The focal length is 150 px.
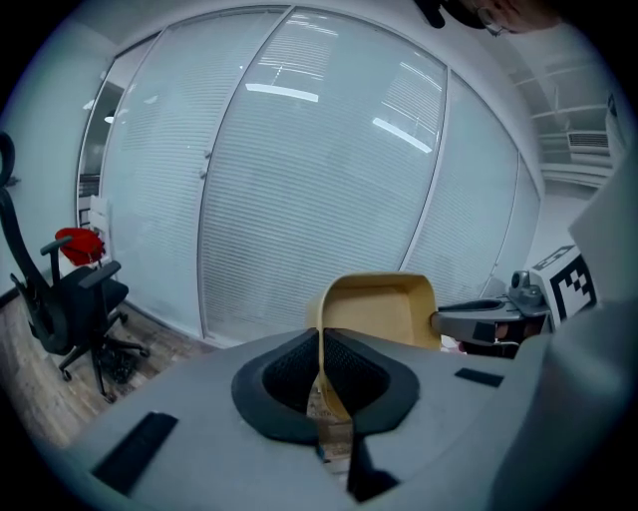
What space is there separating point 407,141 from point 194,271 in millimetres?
1272

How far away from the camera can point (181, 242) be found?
0.611 m

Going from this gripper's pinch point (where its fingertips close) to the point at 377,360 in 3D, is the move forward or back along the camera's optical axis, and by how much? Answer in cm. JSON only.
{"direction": "back", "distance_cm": 4.5}

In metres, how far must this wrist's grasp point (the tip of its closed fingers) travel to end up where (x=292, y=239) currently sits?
0.596

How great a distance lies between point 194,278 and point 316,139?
0.921 meters

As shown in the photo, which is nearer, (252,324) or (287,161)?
(287,161)

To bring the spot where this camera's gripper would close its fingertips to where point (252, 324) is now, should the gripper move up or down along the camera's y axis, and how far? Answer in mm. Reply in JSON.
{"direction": "down", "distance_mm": 381}

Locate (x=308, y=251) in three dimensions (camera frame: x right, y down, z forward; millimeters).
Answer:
(-51, -17, 704)

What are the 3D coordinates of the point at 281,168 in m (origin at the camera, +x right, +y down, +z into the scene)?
(-0.159, -0.366, 0.573)

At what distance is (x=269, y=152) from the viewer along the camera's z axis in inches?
21.45

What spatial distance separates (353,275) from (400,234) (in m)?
0.702

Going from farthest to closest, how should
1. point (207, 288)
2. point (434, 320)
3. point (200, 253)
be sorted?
point (207, 288) > point (200, 253) > point (434, 320)

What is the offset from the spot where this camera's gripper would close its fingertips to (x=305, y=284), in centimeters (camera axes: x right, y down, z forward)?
(-8.0, 10.4, 65.7)

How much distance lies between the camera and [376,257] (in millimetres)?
748

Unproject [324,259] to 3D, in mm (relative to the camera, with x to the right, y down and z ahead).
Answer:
(25, 26, 727)

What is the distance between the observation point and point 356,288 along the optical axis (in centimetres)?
15.5

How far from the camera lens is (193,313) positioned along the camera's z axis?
29.75 inches

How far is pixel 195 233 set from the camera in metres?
0.607

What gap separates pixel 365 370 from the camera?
6.8 cm

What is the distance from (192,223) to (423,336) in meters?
0.896

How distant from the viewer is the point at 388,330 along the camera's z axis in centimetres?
15.6

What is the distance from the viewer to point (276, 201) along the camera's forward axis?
0.616m

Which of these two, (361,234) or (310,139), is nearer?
(310,139)

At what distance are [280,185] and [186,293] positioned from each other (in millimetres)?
821

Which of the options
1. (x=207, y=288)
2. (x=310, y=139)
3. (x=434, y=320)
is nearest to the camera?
(x=434, y=320)

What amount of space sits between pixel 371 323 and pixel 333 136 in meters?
0.706

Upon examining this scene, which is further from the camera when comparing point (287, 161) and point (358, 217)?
point (358, 217)
